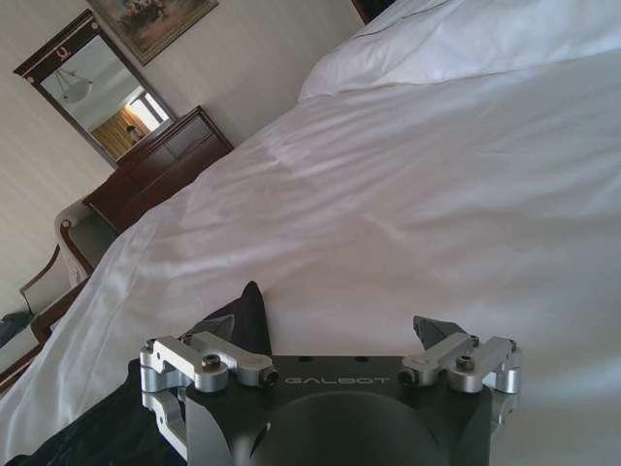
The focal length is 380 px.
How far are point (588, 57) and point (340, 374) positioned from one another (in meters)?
0.401

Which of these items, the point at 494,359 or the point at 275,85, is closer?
the point at 494,359

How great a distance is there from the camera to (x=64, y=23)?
2.892 m

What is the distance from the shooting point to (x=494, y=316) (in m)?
0.211

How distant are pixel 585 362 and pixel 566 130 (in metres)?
0.192

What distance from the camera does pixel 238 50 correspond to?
3.194 meters

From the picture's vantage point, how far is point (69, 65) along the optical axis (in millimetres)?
2946

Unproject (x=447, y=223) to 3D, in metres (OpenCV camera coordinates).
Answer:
(0.109, -0.009, 0.292)

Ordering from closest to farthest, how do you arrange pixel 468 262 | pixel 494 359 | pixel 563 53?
pixel 494 359
pixel 468 262
pixel 563 53

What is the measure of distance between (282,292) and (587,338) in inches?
10.14

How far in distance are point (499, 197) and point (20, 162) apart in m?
3.829

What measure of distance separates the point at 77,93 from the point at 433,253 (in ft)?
11.633

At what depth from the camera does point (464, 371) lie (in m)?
0.115

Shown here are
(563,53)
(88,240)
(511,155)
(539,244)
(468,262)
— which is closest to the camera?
(539,244)

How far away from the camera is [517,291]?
0.211m

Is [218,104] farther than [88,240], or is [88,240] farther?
[218,104]

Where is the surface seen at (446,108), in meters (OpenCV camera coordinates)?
(0.180, -0.164, 0.484)

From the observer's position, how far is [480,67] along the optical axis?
1.642 ft

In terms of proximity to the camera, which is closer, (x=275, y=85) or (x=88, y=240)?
(x=88, y=240)

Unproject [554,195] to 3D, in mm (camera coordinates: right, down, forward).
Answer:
(159, -26, 240)

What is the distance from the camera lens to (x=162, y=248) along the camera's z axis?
826 mm

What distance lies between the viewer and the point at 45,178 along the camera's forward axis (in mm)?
3188

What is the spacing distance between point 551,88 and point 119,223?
10.318 ft
